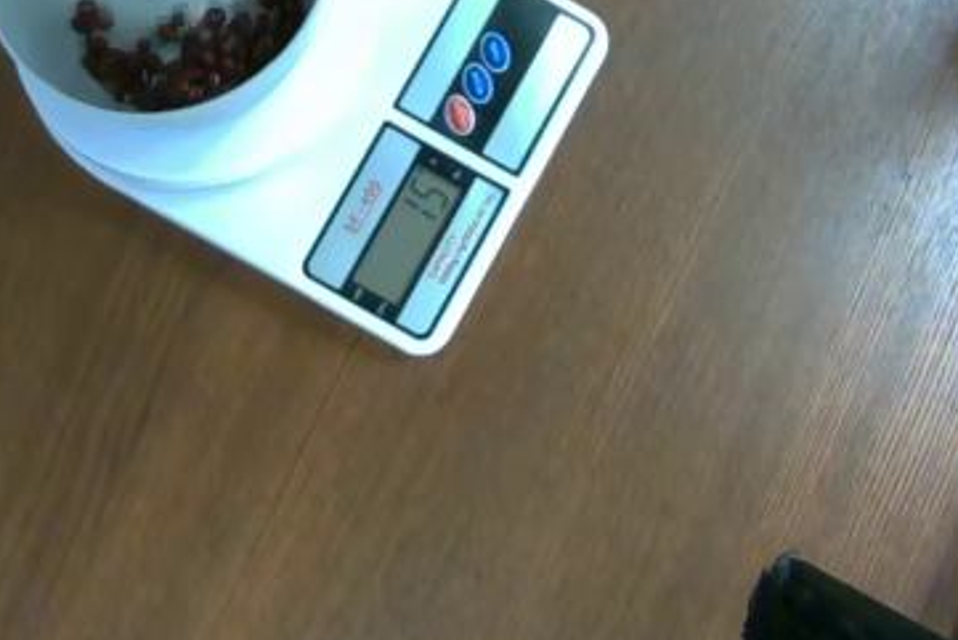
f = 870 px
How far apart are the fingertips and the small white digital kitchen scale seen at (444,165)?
about 25.7 cm
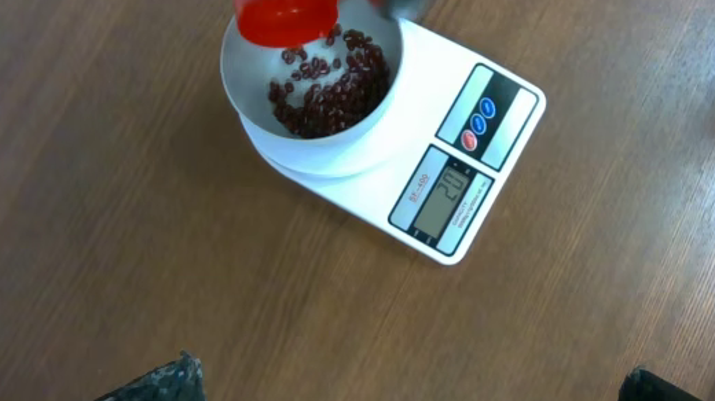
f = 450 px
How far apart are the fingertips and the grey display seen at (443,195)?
about 24.7 cm
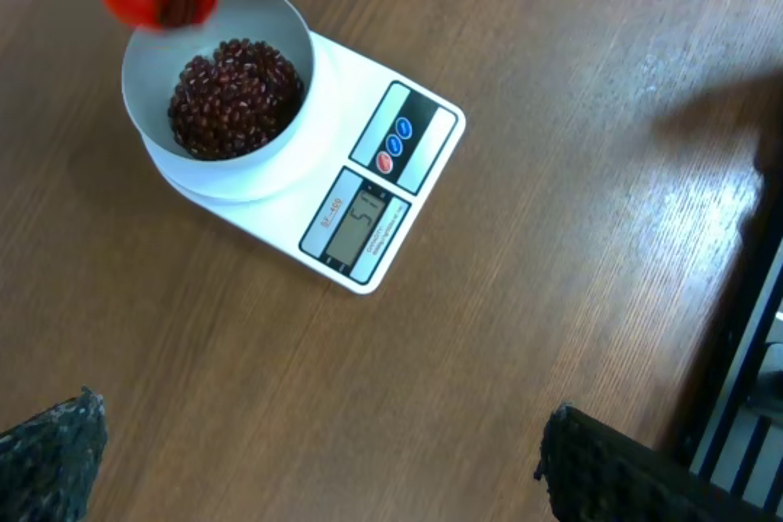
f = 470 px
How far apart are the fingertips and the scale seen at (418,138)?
about 28.0 cm
